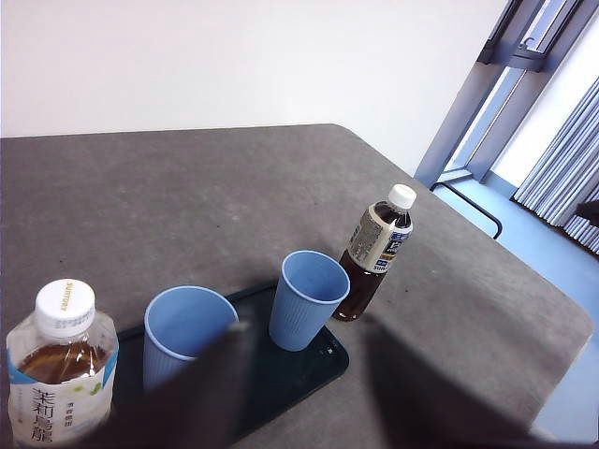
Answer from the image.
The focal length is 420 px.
Distance of the jasmine bottle near [61, 365] from the lens? Measure in centimetres. Roughly is fine. Number only. Answer: 25
Estimate the distance from the camera to the point at [309, 340]. Measure in centimetres. Roughly is fine. Number only. Answer: 54
What is the distance between the camera and the point at [539, 289]? Measure in centimetres. Roughly is fine. Number only. Answer: 89
